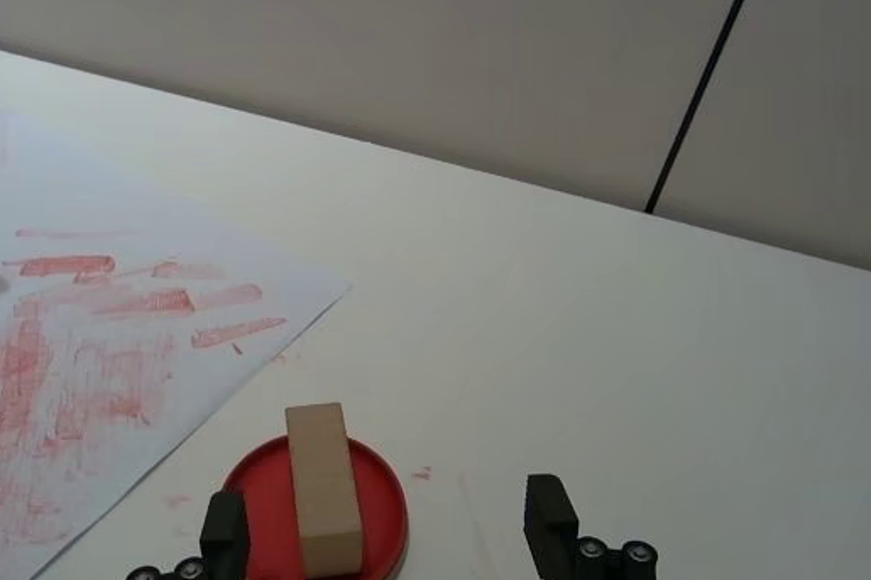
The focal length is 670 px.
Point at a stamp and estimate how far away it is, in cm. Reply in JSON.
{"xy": [323, 489], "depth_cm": 20.1}
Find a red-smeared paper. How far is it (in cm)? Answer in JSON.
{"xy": [0, 350], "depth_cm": 26.9}
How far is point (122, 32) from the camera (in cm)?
43.7
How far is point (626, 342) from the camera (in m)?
0.315
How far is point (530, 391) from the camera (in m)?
0.285
